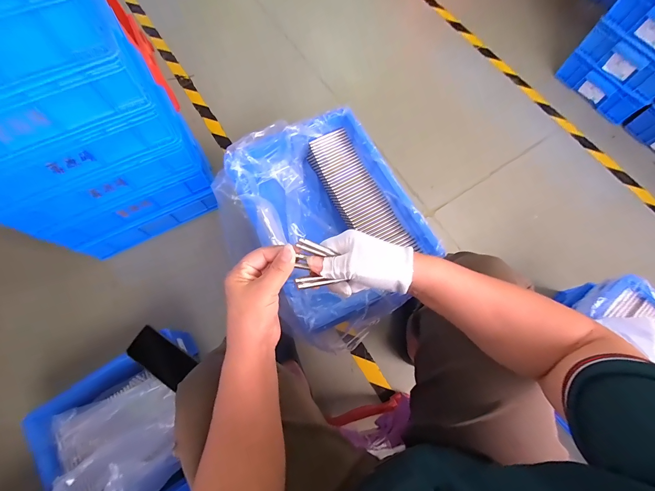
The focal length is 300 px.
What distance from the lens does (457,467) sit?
0.251m

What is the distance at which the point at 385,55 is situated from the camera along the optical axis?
4.556ft

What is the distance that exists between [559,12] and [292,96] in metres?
1.141

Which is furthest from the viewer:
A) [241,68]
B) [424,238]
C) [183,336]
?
[241,68]

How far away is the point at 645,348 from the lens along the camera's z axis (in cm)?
58.7

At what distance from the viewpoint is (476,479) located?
0.767 ft

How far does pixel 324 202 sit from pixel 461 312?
0.454 metres

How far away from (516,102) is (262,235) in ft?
3.602

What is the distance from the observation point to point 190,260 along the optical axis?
3.119ft

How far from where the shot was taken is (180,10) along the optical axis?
3.200 ft

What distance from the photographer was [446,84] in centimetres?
127.5

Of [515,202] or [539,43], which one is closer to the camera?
[515,202]

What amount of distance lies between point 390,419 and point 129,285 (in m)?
0.780

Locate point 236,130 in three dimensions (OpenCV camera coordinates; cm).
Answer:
(-33.6, -42.3, 109.8)

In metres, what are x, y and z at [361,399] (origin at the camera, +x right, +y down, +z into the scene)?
(0.089, 0.399, 0.767)

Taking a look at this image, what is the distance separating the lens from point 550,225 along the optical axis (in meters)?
0.948

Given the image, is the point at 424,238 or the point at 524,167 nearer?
the point at 424,238

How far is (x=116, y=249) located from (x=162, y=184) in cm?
26.1

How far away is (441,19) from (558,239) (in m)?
0.935

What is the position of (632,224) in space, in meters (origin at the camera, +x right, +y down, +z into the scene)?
(0.921, -0.064, 0.898)

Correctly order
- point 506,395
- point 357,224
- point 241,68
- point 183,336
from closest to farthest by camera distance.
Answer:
1. point 506,395
2. point 357,224
3. point 183,336
4. point 241,68

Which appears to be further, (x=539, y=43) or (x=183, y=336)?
(x=539, y=43)

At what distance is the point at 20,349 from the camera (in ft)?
3.325
